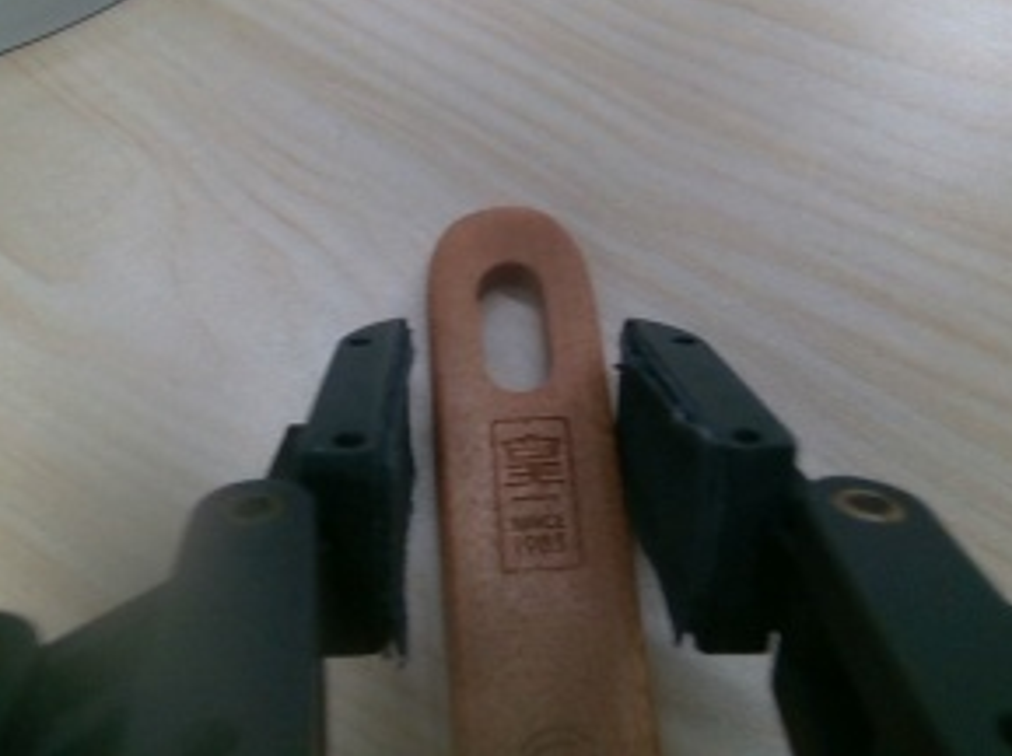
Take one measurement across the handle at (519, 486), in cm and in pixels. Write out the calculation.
True size ≈ 2.0 cm
Edges: (440, 493), (618, 479)
Apparent size = sqrt((618 - 440)^2 + (493 - 479)^2) = 179 px
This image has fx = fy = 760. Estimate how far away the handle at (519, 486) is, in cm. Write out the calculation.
Distance from the camera = focal length * true size / apparent size = 760 * 2.0 / 179 = 8.5 cm
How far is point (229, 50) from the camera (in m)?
0.138
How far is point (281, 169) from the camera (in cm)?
12.9
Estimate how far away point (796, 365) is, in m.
0.115
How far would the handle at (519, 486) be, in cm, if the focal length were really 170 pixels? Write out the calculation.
Distance from the camera = focal length * true size / apparent size = 170 * 2.0 / 179 = 1.9 cm
